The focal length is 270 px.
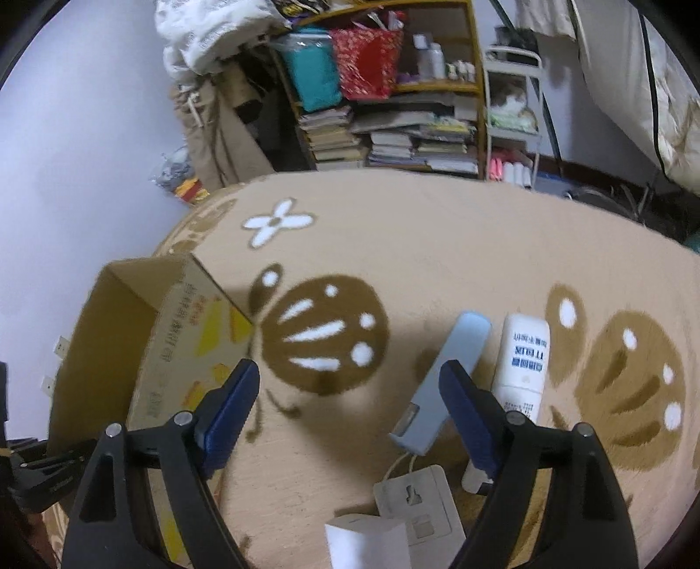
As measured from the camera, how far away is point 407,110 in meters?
0.823

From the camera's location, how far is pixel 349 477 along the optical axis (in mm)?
160

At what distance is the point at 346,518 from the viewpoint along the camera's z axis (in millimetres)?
137

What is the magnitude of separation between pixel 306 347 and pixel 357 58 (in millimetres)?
816

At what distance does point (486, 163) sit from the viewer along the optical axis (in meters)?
0.806

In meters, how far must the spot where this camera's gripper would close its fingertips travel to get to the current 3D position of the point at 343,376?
0.083

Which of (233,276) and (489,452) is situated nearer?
(489,452)

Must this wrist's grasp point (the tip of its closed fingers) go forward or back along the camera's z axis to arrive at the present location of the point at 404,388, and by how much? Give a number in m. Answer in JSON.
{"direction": "forward", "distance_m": 0.061}

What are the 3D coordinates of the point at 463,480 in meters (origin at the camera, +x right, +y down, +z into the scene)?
(0.078, 0.128, 0.137)

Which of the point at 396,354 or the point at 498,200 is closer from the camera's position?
the point at 396,354

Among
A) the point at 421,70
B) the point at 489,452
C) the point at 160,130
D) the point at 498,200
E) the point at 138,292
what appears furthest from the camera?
the point at 160,130

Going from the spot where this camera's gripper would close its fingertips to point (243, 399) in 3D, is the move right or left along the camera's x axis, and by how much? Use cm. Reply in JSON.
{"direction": "left", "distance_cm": 4.0}

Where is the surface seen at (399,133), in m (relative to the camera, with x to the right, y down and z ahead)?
(0.187, -0.578, 0.861)

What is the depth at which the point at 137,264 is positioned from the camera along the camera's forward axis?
0.185 metres

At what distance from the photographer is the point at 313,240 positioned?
302 millimetres

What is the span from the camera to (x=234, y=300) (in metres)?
0.277

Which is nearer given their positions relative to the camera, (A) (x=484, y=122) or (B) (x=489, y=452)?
(B) (x=489, y=452)

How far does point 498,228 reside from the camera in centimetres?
25.8

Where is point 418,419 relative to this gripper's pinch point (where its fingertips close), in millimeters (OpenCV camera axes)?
(44, 45, 25)

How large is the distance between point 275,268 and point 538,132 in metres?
0.903

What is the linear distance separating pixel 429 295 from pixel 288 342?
13.1 centimetres

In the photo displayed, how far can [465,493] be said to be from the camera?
0.134 meters

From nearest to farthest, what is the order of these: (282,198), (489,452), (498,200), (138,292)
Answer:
(489,452) → (138,292) → (498,200) → (282,198)

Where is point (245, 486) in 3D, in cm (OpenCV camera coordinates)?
(-8.4, 16.0, 16.7)

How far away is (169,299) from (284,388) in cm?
11.8

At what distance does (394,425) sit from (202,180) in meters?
1.167
